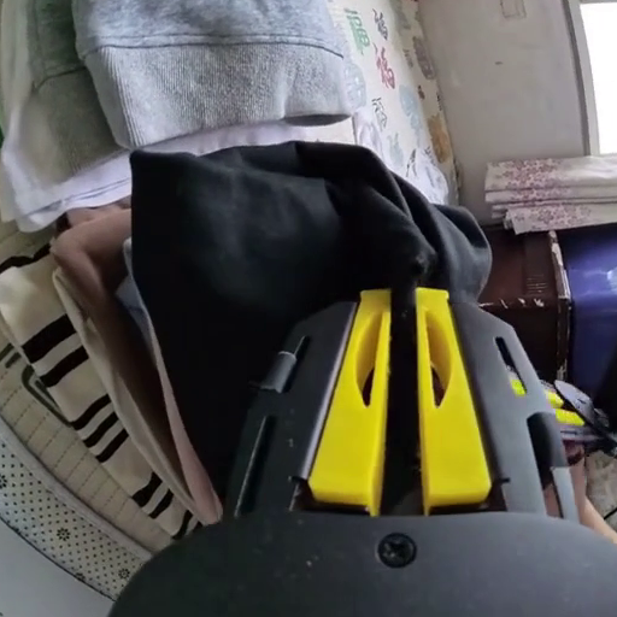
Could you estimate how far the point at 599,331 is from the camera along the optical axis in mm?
747

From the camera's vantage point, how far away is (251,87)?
249 millimetres

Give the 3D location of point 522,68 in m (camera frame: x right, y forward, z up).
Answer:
(0.773, 0.912, 0.952)

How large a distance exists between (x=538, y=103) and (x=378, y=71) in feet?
2.579

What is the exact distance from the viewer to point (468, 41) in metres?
0.962

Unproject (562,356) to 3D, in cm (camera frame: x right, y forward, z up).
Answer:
(74.5, 80.8, -16.0)

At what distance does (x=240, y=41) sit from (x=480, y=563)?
320 millimetres

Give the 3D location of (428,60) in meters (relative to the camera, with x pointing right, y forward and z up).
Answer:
(0.416, 1.050, 0.985)

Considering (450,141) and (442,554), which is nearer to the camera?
(442,554)

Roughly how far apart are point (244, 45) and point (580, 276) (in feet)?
3.618

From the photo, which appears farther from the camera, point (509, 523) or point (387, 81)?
point (387, 81)

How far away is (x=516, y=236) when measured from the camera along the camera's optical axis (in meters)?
1.097

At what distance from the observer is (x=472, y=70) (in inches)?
40.22

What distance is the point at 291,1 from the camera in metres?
0.236

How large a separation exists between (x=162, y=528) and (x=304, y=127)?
0.410 m

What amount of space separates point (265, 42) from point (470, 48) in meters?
1.268

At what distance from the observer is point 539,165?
3.486 ft

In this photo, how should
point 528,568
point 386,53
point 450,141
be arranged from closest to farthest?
1. point 528,568
2. point 386,53
3. point 450,141

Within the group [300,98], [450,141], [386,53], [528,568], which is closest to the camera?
[528,568]

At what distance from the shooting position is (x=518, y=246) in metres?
1.032

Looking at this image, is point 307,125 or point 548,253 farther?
point 548,253

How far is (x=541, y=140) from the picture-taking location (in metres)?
1.041

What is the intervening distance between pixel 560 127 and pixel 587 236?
480 mm
